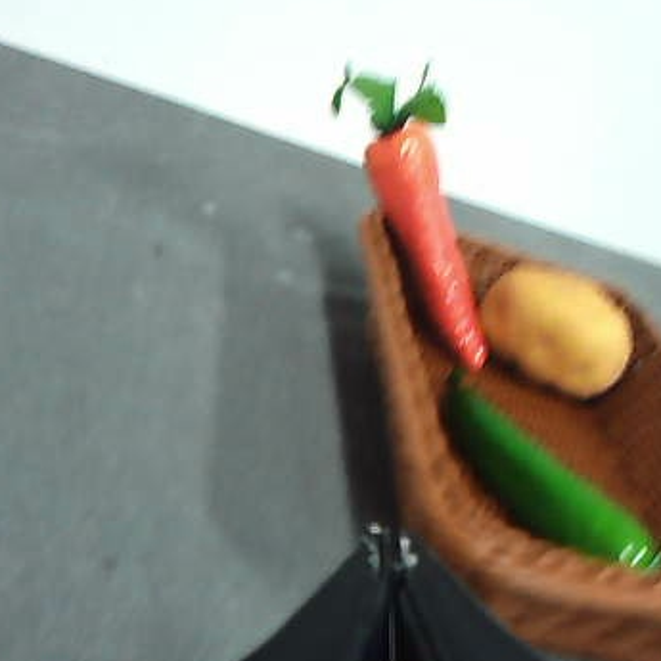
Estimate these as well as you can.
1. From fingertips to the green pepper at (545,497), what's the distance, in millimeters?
about 256 millimeters
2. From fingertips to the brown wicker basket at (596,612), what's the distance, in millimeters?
about 204 millimeters
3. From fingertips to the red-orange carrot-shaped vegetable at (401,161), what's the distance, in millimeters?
about 373 millimeters
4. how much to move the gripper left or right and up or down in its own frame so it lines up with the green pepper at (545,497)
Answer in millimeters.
67 millimeters to the right, 107 millimeters down
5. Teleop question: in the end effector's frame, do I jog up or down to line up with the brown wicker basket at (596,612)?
down
